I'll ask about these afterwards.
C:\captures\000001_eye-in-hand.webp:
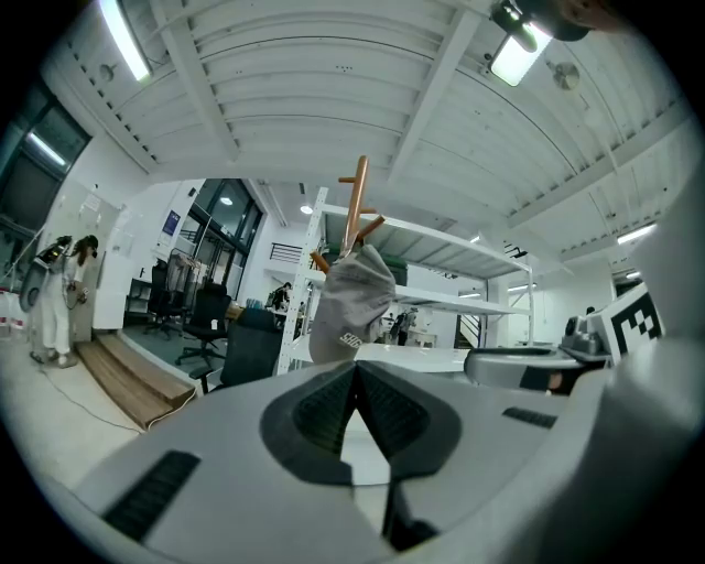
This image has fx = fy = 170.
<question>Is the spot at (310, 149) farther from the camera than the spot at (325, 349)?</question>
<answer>Yes.</answer>
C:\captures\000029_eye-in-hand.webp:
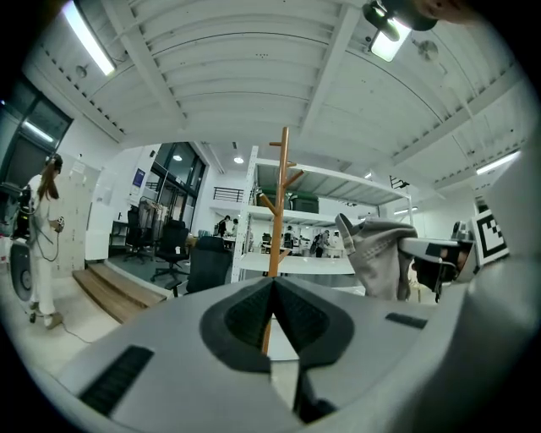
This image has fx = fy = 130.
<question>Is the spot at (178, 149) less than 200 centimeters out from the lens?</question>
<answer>No.</answer>
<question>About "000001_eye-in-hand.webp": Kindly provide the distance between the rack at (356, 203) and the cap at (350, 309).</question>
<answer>29 centimeters.</answer>
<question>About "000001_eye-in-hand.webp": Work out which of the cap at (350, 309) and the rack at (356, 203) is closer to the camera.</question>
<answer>The cap.</answer>
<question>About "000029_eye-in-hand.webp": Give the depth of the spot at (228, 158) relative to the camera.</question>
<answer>563 centimeters.</answer>
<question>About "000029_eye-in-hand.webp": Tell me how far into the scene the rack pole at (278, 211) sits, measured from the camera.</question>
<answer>44 centimeters.</answer>
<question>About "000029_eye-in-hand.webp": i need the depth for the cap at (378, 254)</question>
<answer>17 centimeters.</answer>
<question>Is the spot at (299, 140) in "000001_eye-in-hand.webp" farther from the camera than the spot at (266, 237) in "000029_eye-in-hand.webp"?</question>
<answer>No.</answer>
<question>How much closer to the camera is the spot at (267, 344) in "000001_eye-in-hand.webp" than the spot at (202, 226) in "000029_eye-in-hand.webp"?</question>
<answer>425 centimeters.</answer>
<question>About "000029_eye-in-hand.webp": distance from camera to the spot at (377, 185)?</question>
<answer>110 centimeters.</answer>
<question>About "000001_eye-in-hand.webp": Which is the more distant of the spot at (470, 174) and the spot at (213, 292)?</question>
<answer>The spot at (213, 292).</answer>
